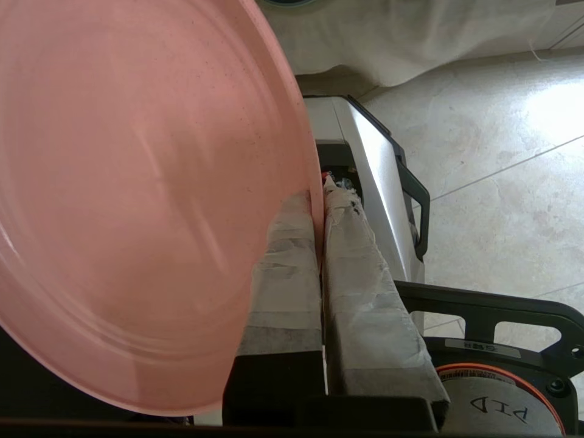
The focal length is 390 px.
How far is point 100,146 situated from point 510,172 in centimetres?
98.2

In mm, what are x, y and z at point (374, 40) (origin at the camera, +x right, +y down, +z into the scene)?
(125, -269, 588)

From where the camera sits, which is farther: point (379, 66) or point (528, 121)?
point (528, 121)

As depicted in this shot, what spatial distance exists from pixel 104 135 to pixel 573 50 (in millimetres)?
1005

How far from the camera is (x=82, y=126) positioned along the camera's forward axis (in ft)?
0.636

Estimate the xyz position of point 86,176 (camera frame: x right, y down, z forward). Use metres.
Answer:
(-0.108, -0.022, 0.203)

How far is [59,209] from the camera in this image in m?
0.206

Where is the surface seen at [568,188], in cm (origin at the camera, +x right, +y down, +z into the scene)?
(64.8, -7.0, 91.3)

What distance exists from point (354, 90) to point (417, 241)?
1.425 feet

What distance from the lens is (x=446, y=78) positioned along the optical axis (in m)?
0.948

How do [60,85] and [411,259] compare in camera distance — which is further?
[411,259]

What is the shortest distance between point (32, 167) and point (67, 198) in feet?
0.073

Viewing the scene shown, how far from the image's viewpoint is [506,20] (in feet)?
1.801

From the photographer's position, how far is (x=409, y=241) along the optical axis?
82.0 centimetres

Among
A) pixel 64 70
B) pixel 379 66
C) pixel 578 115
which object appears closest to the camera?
pixel 64 70

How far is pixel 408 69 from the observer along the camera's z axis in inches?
27.52

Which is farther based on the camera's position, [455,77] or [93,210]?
[455,77]

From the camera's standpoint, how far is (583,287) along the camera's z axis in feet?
3.111

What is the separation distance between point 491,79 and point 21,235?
997mm

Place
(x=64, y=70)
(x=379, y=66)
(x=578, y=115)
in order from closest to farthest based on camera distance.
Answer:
1. (x=64, y=70)
2. (x=379, y=66)
3. (x=578, y=115)

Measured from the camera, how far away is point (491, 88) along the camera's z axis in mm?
919

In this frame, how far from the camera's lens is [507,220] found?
3.197ft
